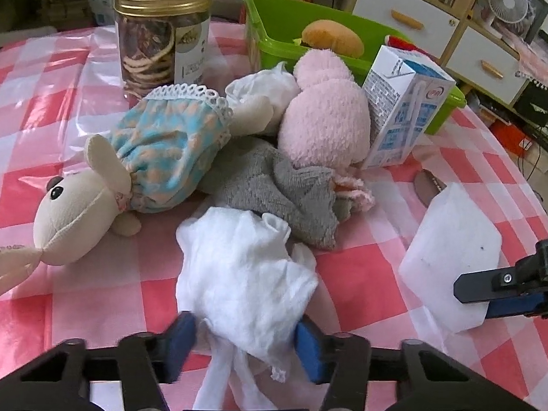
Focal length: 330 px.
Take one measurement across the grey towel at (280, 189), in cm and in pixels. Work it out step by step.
Physical size ≈ 9.8 cm
Edges: (213, 161), (347, 218)
Size in pixels = sqrt((347 - 213)^2 + (218 - 161)^2) = 146 px
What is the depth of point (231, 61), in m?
0.33
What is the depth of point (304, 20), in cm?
37.5
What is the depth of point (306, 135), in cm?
20.4
